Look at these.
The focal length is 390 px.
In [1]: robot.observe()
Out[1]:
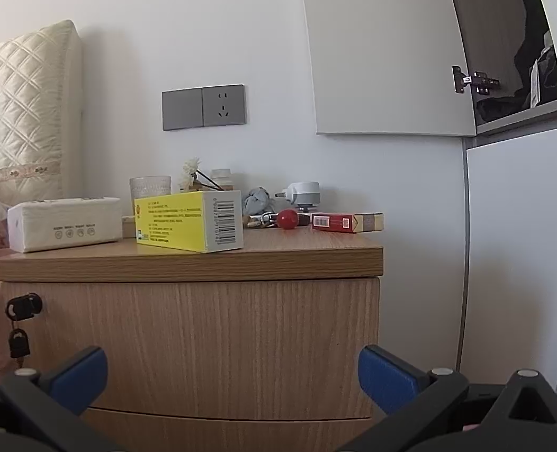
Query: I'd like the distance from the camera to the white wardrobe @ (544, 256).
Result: 49.7 cm
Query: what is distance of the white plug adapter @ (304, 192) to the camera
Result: 71.0 cm
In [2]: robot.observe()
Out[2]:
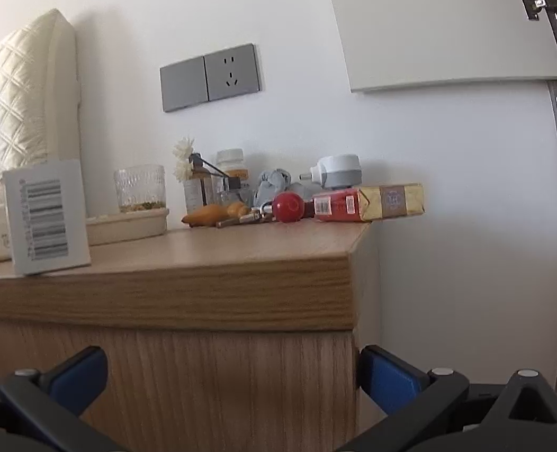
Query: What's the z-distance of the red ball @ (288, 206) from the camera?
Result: 35.9 cm
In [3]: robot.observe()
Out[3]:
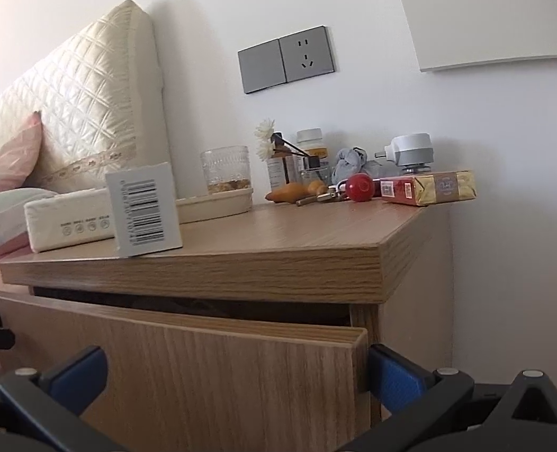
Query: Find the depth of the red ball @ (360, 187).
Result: 38.3 cm
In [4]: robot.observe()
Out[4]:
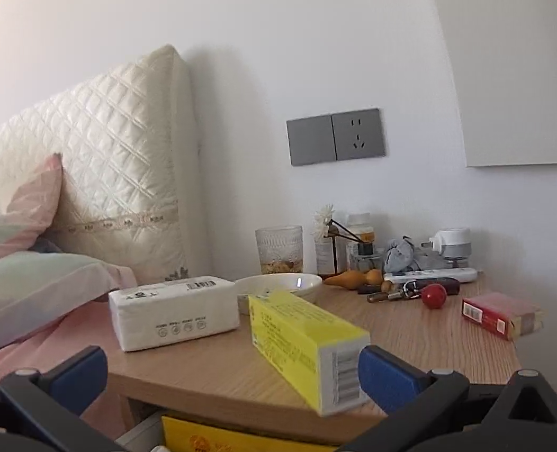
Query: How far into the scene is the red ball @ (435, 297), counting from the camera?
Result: 42.5 cm
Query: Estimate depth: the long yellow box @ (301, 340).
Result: 25.5 cm
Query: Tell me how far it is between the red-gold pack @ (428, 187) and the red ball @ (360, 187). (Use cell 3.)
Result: 12.5 cm
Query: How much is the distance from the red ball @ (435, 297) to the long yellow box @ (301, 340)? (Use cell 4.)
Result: 23.8 cm
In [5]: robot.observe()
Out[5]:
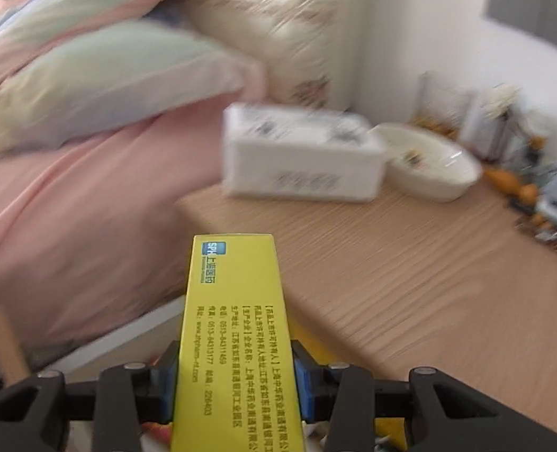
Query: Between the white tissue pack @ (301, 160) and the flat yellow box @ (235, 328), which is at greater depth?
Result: The white tissue pack
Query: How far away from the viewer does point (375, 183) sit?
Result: 33.2 cm
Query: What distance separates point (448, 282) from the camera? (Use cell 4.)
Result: 47.9 cm
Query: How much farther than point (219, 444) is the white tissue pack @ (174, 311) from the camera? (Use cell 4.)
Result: 7.3 cm
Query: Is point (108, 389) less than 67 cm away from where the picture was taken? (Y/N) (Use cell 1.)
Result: Y
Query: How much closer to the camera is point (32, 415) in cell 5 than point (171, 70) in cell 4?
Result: 63.8 cm
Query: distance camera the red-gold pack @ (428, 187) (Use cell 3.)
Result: 26.1 cm
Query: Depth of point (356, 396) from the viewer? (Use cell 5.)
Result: 8.1 cm
